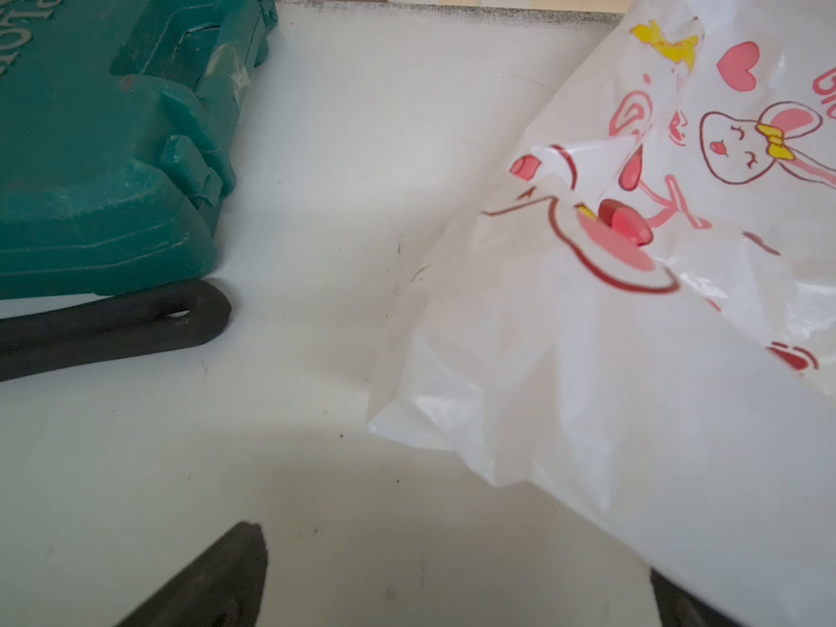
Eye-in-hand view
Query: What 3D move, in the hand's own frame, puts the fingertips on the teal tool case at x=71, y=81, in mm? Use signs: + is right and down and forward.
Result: -160, -98, 124
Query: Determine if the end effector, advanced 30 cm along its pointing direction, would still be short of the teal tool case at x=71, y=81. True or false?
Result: False
